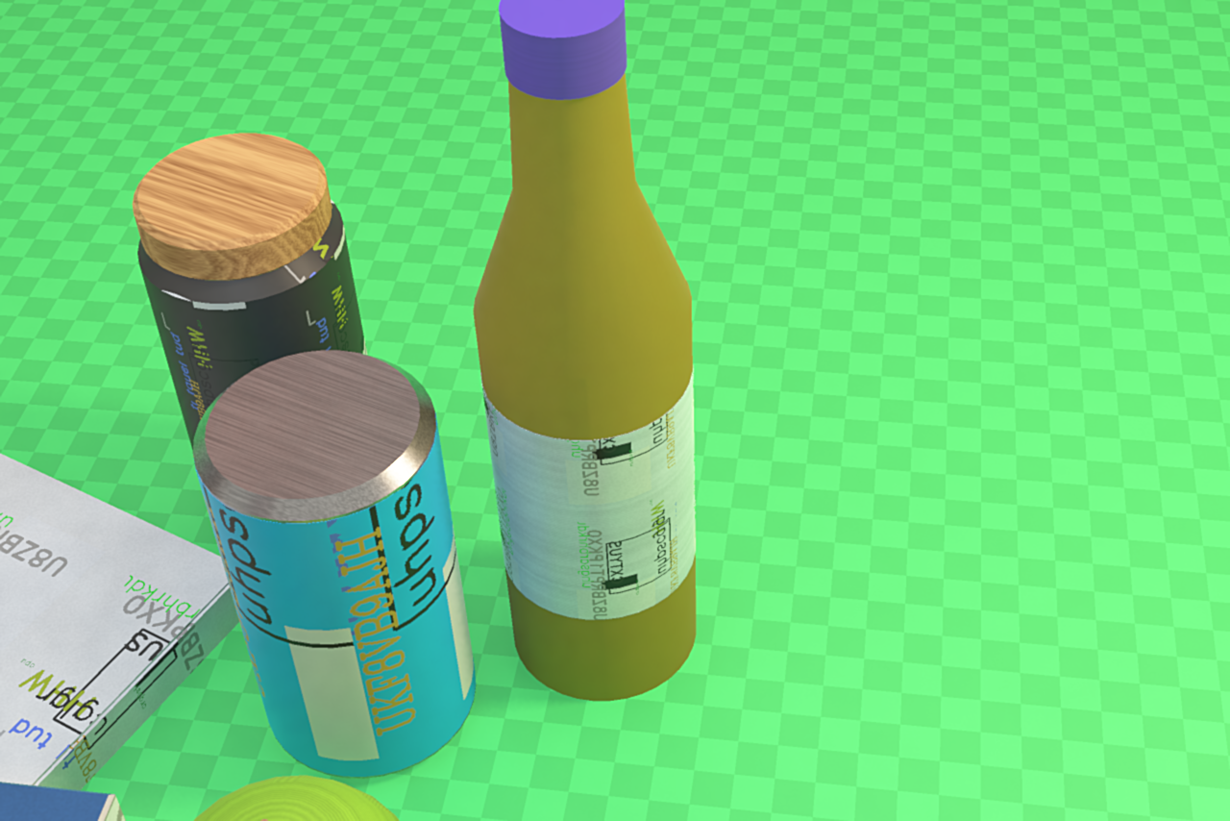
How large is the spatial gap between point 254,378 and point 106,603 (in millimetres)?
124

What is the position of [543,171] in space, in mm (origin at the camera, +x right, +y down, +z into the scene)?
(-18, -59, 439)

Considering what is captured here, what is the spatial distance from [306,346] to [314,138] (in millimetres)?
270

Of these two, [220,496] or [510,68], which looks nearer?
[510,68]

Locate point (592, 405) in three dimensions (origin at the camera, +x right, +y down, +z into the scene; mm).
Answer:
(-6, -1, 472)

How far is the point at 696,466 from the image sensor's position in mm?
633

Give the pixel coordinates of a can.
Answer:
[341,559]

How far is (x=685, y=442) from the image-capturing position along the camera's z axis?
506 mm

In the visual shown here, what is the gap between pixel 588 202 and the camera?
44.4cm

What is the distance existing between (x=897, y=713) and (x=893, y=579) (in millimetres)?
55

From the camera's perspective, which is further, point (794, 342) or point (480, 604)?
point (794, 342)

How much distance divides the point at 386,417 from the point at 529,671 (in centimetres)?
12.5

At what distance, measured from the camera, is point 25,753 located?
53.1cm

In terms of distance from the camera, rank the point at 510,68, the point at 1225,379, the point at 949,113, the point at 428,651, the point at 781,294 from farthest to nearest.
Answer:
the point at 949,113
the point at 781,294
the point at 1225,379
the point at 428,651
the point at 510,68

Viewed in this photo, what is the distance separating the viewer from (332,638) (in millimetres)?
492

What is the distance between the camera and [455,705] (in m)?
0.54

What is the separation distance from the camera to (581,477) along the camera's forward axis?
0.49 metres

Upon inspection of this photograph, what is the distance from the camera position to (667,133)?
0.78 meters
